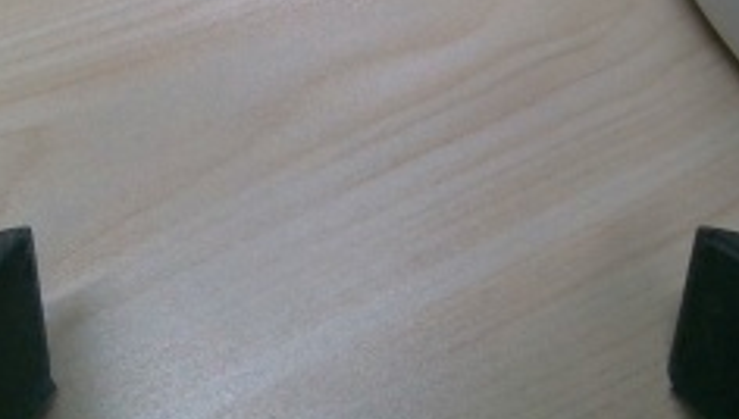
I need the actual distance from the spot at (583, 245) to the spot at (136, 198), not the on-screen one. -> 7.6 cm.
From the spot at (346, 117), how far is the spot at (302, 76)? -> 1.2 cm.
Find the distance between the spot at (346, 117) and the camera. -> 12.4 cm.
